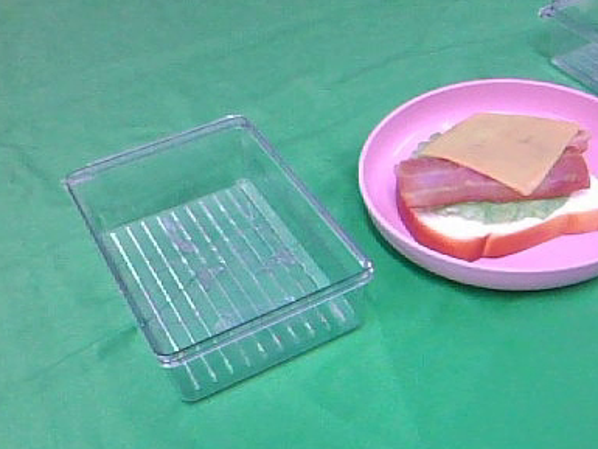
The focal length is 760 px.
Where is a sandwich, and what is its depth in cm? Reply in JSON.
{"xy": [502, 184], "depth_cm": 51.0}
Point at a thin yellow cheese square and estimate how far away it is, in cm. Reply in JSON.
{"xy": [516, 149], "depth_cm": 53.2}
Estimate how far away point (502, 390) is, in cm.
43.9
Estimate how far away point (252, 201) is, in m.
0.559
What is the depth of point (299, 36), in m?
0.715
